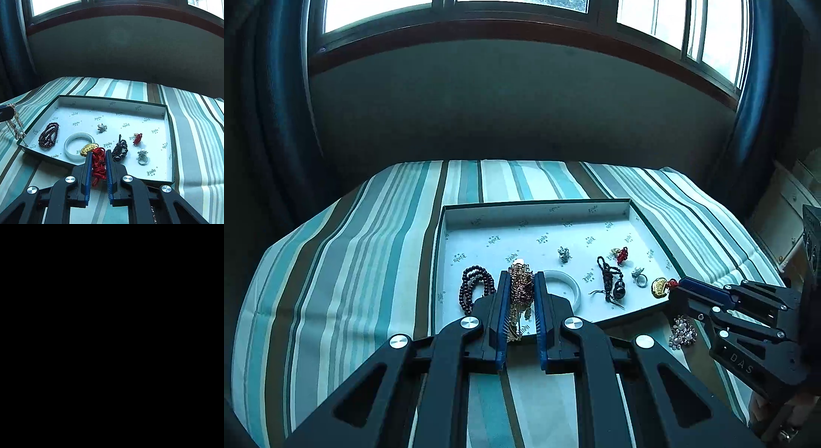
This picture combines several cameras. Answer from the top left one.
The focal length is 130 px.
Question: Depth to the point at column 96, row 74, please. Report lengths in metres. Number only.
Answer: 0.822

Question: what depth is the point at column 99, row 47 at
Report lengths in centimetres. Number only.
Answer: 70.3

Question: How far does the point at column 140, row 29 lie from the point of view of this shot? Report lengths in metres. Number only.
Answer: 0.583

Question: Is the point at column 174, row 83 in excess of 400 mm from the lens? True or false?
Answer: True.

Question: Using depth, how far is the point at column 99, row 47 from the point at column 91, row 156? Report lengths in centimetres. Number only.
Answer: 74.2

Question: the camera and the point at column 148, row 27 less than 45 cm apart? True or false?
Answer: False.

